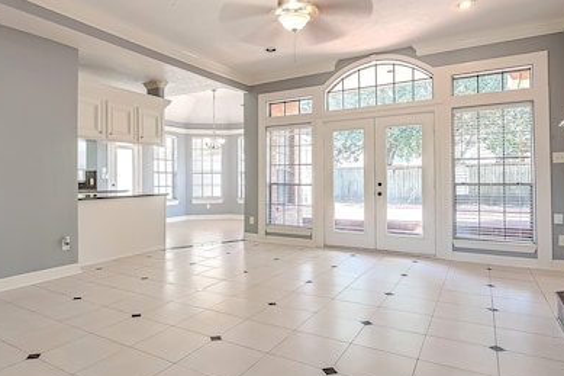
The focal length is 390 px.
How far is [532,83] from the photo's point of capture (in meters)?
5.23

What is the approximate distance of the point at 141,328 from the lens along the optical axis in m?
3.11

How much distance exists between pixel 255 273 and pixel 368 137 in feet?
9.25

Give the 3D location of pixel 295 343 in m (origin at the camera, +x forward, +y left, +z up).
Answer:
(2.98, -0.07, -1.11)

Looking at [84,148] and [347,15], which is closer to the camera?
[347,15]

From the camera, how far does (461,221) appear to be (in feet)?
18.9

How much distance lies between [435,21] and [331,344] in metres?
3.98

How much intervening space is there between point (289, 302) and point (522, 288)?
8.36ft

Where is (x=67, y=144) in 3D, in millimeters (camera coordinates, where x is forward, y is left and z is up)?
(4524, 2707, 550)

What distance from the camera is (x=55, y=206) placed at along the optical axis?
4429 millimetres

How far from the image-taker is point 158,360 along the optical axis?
262cm

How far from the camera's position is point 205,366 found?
2579 mm

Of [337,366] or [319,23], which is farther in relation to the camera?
[319,23]

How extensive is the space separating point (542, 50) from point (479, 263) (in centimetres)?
285

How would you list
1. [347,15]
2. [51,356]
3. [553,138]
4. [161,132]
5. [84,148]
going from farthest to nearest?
[84,148] > [161,132] > [553,138] > [347,15] > [51,356]

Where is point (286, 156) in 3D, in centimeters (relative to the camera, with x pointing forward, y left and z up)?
(703, -4, 61)

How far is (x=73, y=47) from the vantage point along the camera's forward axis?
4.44 metres

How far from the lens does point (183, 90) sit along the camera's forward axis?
23.9ft

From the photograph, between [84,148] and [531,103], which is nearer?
[531,103]

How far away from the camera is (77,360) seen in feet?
8.40

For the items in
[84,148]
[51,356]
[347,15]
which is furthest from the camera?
[84,148]

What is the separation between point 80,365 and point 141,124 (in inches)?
162

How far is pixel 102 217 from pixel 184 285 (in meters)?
1.84
